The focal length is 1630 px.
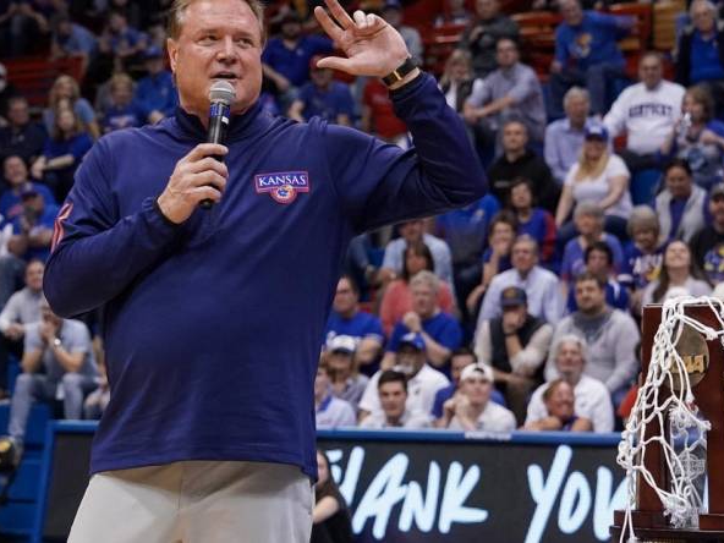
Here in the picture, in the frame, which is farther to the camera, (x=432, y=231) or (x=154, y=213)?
(x=432, y=231)

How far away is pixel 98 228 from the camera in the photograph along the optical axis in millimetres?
3725

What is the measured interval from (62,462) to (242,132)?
641cm

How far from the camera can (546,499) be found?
8.23m

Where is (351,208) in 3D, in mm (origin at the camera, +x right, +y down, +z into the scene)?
(-24, -147, 3823)

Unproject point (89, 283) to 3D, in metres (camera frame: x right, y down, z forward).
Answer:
(-0.59, 0.03, 3.57)

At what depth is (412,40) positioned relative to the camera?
17.8 metres

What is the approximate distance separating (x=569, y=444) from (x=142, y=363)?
499 cm

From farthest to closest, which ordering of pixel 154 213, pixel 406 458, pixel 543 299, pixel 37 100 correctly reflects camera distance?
1. pixel 37 100
2. pixel 543 299
3. pixel 406 458
4. pixel 154 213

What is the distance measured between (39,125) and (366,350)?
23.9ft

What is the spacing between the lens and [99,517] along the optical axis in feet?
11.9

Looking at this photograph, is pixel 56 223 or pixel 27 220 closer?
pixel 56 223

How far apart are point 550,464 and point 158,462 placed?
5002 millimetres

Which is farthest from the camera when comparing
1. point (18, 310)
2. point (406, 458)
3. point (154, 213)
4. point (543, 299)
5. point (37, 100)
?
point (37, 100)

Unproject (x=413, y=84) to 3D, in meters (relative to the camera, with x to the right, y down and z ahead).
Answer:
(0.12, -0.43, 3.74)

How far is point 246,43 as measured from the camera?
3.75 metres

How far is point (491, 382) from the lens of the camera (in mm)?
11046

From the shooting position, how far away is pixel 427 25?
20430 mm

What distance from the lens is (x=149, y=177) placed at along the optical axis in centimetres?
375

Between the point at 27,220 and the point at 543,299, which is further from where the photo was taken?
the point at 27,220

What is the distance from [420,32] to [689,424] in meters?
16.5

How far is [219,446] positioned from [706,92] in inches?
442

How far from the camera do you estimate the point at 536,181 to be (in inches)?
573
